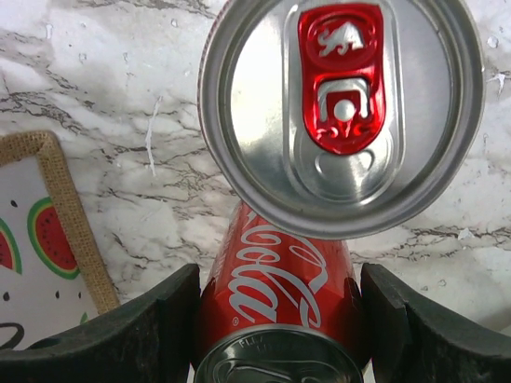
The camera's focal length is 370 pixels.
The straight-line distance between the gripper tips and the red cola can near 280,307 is 1.7 inches.
